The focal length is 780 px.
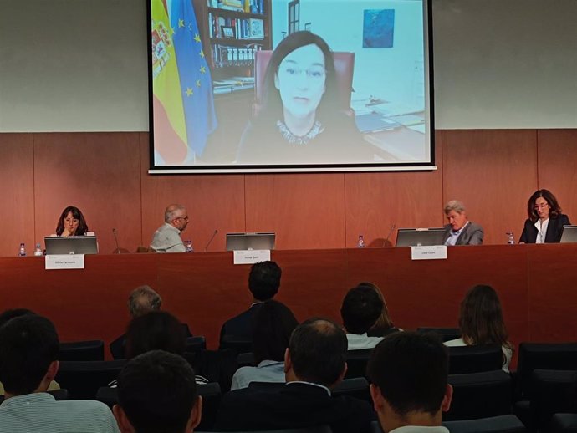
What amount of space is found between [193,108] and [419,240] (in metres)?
3.08

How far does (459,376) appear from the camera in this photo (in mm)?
2750

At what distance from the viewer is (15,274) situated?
19.6ft

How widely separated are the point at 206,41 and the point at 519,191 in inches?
152

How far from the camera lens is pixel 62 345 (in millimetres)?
4219

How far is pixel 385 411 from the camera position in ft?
5.78

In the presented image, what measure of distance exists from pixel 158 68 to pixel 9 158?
1838 millimetres

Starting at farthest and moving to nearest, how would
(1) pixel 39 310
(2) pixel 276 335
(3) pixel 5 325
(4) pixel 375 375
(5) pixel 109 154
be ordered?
(5) pixel 109 154
(1) pixel 39 310
(2) pixel 276 335
(3) pixel 5 325
(4) pixel 375 375

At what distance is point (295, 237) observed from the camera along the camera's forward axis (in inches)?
335

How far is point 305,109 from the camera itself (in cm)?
850

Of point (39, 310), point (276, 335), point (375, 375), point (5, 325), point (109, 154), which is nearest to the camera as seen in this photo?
point (375, 375)

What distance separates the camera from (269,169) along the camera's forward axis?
27.7 feet

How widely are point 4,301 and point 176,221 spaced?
1922 millimetres

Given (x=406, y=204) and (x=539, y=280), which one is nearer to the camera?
(x=539, y=280)

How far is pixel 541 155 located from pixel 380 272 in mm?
3546

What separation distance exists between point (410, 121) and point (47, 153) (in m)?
3.93

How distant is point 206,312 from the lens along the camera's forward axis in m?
6.14

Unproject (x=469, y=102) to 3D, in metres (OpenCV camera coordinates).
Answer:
(2.06, -1.30, 8.91)

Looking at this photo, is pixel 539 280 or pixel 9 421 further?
pixel 539 280

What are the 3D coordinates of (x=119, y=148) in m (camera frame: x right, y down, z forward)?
(-1.80, -0.73, 8.38)

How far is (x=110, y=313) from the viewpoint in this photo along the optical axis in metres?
6.06

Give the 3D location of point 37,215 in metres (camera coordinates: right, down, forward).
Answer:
(-2.66, -0.01, 8.27)

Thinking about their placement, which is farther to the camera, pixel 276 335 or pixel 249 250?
pixel 249 250
